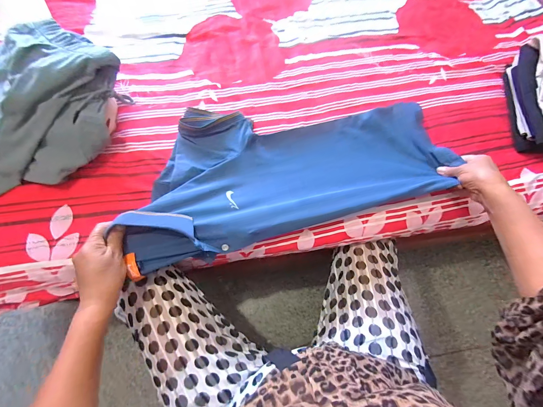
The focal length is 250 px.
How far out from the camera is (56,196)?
47.5 cm

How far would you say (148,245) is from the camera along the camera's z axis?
1.474ft

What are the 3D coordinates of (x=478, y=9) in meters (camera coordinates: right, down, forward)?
(0.617, -0.578, 0.735)

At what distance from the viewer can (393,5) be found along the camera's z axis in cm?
73.4

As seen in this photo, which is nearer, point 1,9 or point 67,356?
point 67,356

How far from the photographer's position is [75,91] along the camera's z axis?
1.465 feet

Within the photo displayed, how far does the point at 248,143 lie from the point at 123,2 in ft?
2.025

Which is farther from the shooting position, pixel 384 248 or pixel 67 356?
pixel 384 248

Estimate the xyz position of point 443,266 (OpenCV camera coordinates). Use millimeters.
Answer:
(645, 238, 925)

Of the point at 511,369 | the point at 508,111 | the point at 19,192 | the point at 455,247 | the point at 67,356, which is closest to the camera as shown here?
the point at 67,356

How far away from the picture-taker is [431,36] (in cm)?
68.3

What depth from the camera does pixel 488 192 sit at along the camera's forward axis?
16.24 inches

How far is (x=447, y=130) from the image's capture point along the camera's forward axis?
0.574 m

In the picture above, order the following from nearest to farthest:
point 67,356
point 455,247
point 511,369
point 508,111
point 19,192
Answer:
point 67,356
point 511,369
point 19,192
point 508,111
point 455,247

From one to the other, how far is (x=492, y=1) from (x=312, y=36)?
0.578 metres

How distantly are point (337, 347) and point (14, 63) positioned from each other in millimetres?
744

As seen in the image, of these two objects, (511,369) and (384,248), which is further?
(384,248)

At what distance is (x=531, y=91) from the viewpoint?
0.553 meters

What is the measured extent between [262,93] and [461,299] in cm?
96.5

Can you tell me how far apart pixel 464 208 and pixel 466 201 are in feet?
0.055

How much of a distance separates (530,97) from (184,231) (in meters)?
0.788

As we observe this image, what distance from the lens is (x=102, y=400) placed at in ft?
2.420

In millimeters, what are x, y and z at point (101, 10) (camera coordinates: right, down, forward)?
(-473, -536, 686)
